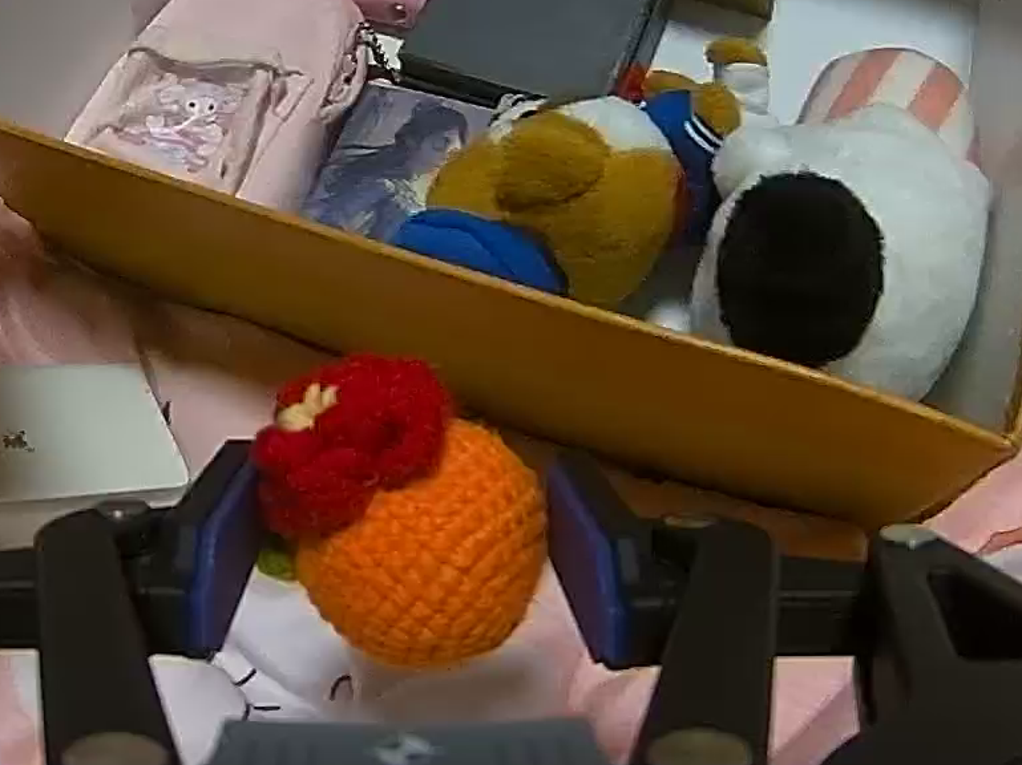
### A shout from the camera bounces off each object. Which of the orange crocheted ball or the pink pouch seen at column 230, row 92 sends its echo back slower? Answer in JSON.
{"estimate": "the pink pouch"}

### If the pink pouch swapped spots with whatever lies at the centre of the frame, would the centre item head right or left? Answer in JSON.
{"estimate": "left"}

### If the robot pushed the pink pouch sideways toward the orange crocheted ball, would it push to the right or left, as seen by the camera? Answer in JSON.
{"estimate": "right"}

